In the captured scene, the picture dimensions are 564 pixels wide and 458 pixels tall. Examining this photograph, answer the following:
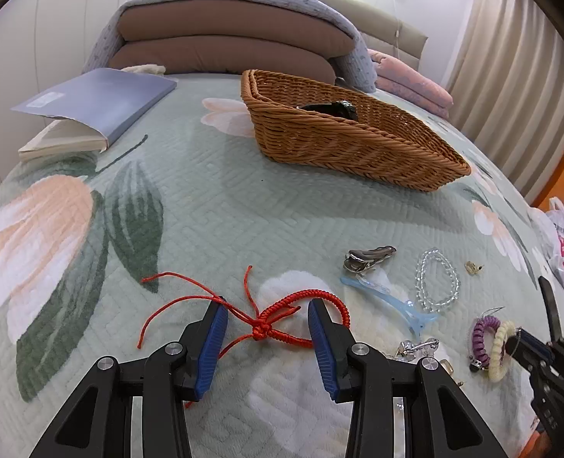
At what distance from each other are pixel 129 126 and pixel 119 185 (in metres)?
0.127

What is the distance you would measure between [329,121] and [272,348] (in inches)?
6.27

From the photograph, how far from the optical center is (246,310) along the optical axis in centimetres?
12.1

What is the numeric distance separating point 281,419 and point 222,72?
65.0 cm

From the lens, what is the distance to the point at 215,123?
26.4 centimetres

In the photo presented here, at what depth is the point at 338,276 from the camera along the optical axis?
0.491 feet

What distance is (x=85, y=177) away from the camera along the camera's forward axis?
0.159m

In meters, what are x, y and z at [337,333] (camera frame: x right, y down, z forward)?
(0.023, 0.041, 0.087)

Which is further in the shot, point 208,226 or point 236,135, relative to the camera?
point 236,135

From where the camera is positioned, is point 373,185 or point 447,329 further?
point 373,185

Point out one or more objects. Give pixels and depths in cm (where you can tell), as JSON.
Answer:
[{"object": "red cord bracelet", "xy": [297, 317]}, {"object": "bed", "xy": [217, 208], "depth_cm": 16.6}, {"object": "basket", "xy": [351, 143], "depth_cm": 19.7}]

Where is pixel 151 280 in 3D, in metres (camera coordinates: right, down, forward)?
(-0.073, 0.028, 0.118)

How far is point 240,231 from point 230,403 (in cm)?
10.5

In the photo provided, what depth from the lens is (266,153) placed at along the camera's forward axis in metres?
0.219

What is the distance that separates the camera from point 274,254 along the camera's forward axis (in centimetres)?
15.0

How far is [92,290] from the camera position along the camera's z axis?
4.02 inches

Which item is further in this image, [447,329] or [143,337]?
[447,329]

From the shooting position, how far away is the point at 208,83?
406 millimetres
